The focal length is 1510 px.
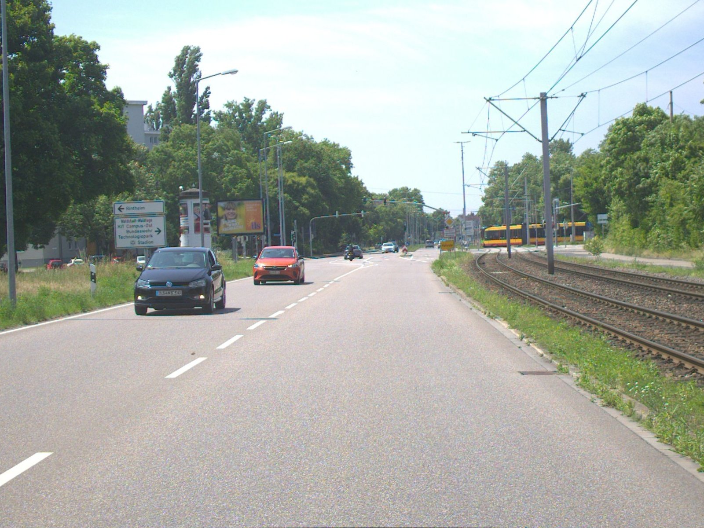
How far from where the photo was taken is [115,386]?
1618cm

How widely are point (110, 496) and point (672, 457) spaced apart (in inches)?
154

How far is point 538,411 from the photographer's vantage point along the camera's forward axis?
13.6 metres

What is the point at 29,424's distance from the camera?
42.4 feet

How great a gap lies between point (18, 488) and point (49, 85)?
64344 millimetres

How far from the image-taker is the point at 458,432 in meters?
12.2

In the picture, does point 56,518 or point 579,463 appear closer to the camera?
point 56,518

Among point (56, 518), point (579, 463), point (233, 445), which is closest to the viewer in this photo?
point (56, 518)

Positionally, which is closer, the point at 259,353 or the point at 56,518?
the point at 56,518

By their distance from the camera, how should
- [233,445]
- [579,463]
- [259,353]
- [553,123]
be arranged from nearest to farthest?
[579,463] → [233,445] → [259,353] → [553,123]

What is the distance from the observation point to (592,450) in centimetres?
1108

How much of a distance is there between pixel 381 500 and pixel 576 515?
3.99 ft

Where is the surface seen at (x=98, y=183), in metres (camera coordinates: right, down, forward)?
(-12.53, -3.98, 74.80)

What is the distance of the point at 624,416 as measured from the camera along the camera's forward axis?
42.9 ft

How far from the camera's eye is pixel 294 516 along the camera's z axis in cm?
842

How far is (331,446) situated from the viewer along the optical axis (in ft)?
37.1

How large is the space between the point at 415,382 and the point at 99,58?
215ft

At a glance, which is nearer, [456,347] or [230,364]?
[230,364]

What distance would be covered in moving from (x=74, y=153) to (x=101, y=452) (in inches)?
2476

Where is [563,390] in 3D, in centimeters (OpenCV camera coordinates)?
(220, 130, 1565)

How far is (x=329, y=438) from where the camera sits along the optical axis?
1173 cm

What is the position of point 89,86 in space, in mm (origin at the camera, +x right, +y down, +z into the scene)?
(-13495, -9026, 77484)

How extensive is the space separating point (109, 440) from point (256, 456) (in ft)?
4.91
